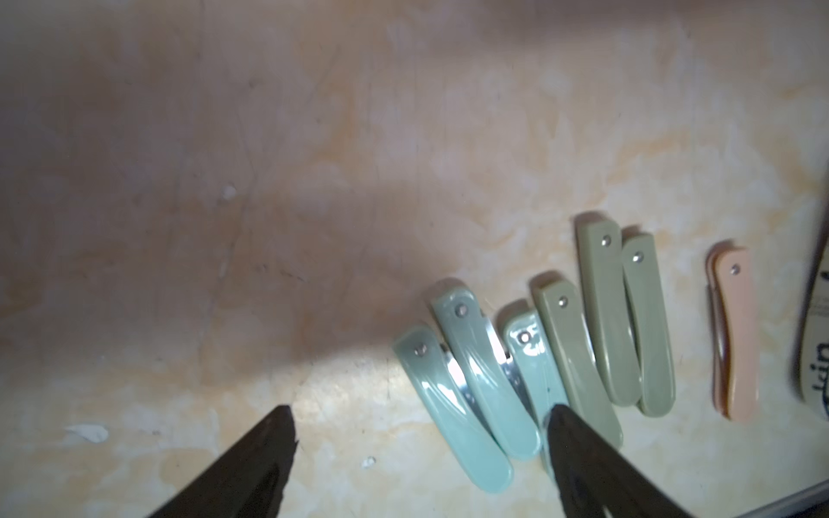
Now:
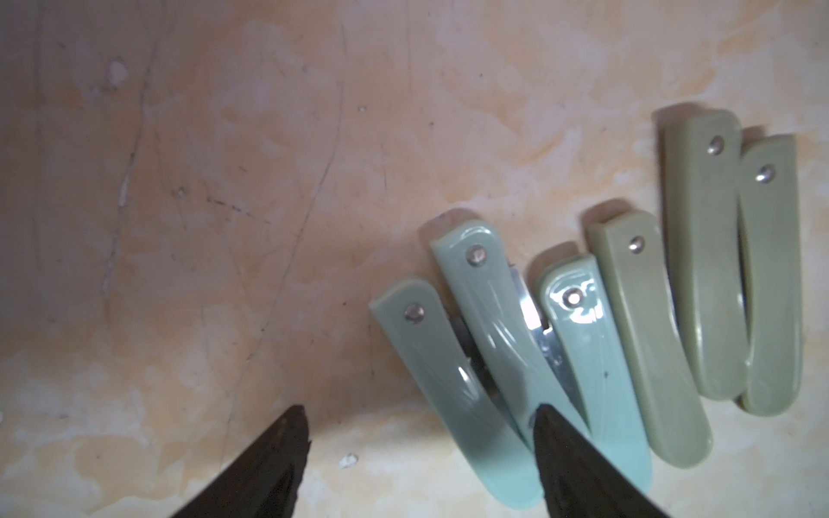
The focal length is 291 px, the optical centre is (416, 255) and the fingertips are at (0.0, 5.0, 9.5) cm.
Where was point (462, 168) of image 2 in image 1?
[451, 252]
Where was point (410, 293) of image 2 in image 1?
[418, 335]
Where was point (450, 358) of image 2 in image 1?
[444, 381]
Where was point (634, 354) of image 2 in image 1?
[566, 375]
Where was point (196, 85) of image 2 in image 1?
[280, 200]
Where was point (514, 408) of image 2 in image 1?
[488, 416]
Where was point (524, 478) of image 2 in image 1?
[498, 468]
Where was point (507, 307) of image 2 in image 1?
[482, 345]
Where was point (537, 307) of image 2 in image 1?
[502, 344]
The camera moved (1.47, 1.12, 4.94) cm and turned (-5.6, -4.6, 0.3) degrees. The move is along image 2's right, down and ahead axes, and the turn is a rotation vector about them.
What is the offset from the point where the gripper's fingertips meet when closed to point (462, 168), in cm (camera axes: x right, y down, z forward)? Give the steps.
In image 1: (451, 252)
Lens distortion: small, but non-square pixels can throw off triangulation
Depth by eye ≈ 9.9 cm
Right of the camera ≈ 1.6 cm
Down from the camera ≈ -2.8 cm
From the fingertips = (right, down, depth) − fingertips = (1.6, -2.8, 9.9) − (0.0, 5.0, 9.5) = (1.6, -7.8, 0.4) cm
Between the fingers? no
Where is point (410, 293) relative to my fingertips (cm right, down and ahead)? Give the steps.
In image 1: (418, 335)
Lens distortion: small
With the camera's turn undone = (418, 335) rotated by (5.6, 4.6, -0.3) degrees = (441, 305)
Disparity in x = 441 − 410 = 31 px
Pixels from centre = 441 − 416 = 25 px
Depth = (focal length × move right − pixels from centre × move ahead) ÷ disparity = (291 × 1.47 − 25 × 4.94) ÷ 31 = (427.77 − 123.5) ÷ 31 = 304.27 ÷ 31 = 9.8 cm
Right of the camera = (x − centre x) × depth ÷ focal length = (410 − 416) × 9.8 ÷ 291 = -0.2 cm
Down from the camera = (y − centre y) × depth ÷ focal length = (293 − 255) × 9.8 ÷ 291 = 1.3 cm
From the fingertips = (right, down, depth) − fingertips = (-0.2, 1.3, 9.8) − (0.0, 5.0, 9.5) = (-0.2, -3.7, 0.3) cm
Between the fingers? no
